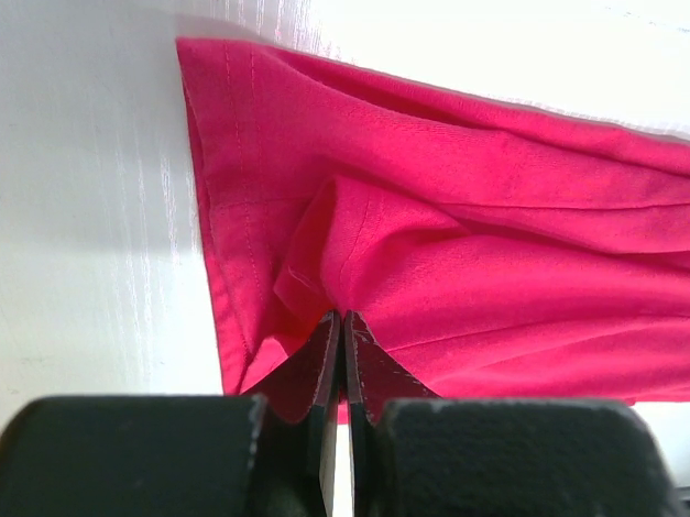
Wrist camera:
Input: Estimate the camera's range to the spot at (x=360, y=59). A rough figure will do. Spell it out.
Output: thirteen centimetres
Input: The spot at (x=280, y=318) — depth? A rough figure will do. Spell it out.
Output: eighteen centimetres
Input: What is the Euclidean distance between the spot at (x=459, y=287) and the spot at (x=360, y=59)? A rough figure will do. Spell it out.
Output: ten centimetres
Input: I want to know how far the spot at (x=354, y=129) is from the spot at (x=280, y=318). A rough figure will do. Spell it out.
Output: eight centimetres
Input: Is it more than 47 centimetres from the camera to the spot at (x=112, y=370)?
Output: no
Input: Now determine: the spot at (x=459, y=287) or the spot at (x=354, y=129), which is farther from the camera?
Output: the spot at (x=459, y=287)
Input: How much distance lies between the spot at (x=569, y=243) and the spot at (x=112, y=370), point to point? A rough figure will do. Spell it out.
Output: twenty-two centimetres
